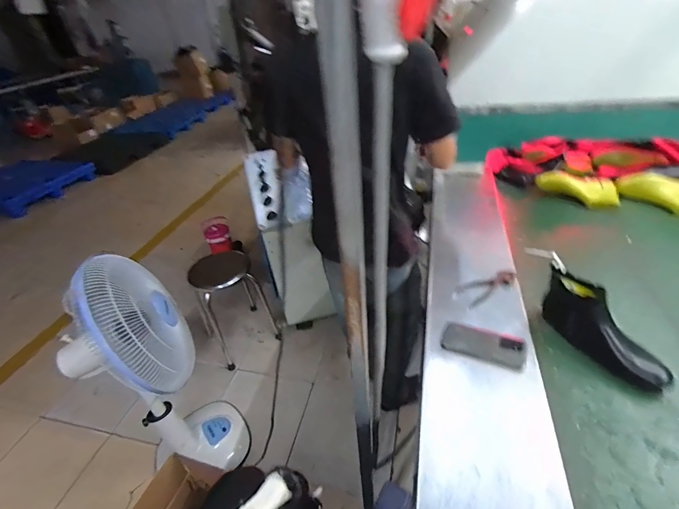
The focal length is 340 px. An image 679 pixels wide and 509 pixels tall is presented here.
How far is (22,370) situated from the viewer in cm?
175.4

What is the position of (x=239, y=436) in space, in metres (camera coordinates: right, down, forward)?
(-0.413, 0.753, 1.416)

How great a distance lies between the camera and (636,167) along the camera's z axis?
140.6 cm

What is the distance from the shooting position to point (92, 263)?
86.7 centimetres

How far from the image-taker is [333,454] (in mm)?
1335

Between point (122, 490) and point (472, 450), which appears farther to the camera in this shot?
point (122, 490)

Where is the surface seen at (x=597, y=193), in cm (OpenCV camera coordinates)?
(92.0, -21.7, 122.4)

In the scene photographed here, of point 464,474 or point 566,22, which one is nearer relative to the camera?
point 464,474

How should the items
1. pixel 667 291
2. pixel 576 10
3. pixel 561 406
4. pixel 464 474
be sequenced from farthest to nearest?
pixel 576 10 > pixel 667 291 > pixel 561 406 > pixel 464 474

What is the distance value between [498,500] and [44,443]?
1.890 metres

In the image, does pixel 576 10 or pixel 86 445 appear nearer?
pixel 576 10

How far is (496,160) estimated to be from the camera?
5.077ft

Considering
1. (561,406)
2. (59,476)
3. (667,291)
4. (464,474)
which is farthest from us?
(59,476)

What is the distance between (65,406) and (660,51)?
9.255 feet

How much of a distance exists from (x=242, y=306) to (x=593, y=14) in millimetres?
2191

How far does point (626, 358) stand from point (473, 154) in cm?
124.3

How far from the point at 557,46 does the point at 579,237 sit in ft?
2.582

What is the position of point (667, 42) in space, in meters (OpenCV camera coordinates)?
(1.131, -0.733, 1.184)

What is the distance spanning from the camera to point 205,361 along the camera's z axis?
1696mm

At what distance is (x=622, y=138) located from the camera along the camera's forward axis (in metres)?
1.399

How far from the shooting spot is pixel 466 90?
153.2 centimetres

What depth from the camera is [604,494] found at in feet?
1.838

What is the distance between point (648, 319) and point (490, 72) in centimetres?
113.1
